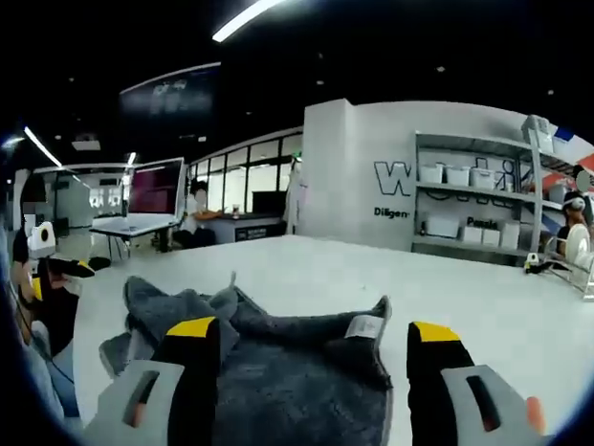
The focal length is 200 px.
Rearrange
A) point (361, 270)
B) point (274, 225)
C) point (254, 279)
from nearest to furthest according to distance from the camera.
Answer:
point (254, 279) < point (361, 270) < point (274, 225)

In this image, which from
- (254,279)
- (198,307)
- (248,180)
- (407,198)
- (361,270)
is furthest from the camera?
(248,180)

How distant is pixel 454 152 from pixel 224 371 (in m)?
2.919

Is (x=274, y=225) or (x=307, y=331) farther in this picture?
(x=274, y=225)

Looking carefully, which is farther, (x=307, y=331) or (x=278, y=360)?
(x=307, y=331)

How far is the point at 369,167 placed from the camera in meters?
2.648

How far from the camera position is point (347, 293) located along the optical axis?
45.4 centimetres

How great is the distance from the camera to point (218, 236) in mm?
2491

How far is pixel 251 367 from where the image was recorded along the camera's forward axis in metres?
0.199

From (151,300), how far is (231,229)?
88.56 inches

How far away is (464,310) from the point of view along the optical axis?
304mm

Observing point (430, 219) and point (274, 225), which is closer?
point (430, 219)

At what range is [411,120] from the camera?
2.221m

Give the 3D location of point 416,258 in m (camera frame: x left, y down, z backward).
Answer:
(-0.525, 0.155, -0.771)

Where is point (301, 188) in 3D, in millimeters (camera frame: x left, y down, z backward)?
(-68, -508, -2917)

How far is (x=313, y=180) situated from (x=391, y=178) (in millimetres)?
1123

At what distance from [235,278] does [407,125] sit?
9.369 ft

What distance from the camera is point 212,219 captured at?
2.532m

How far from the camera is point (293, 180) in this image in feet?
9.454

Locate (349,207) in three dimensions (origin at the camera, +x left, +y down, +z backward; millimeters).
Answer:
(-737, -225, -2777)

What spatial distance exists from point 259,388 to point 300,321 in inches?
4.36

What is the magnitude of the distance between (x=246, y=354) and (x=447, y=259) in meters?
0.928

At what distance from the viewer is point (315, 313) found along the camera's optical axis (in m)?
0.358
